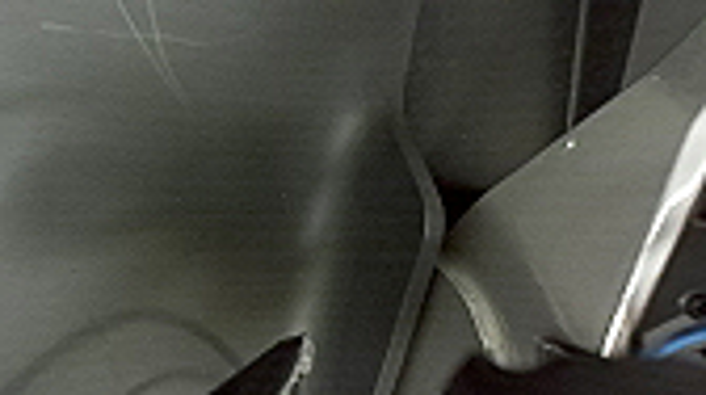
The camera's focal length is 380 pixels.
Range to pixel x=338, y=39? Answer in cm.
Estimated at 16.3 cm.
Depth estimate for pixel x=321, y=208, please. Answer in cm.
That's 17.1 cm.
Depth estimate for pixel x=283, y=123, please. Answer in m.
Maybe 0.159 m.
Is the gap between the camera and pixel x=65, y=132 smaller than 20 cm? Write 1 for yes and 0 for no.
1
